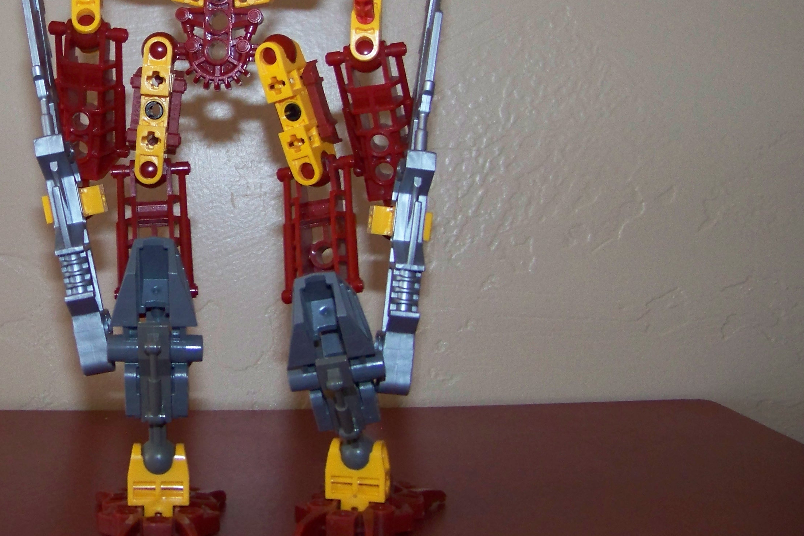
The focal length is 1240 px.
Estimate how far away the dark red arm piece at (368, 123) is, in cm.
34.4
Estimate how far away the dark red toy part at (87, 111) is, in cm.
33.3
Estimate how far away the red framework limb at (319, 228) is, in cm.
34.0
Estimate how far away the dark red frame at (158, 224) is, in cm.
33.6
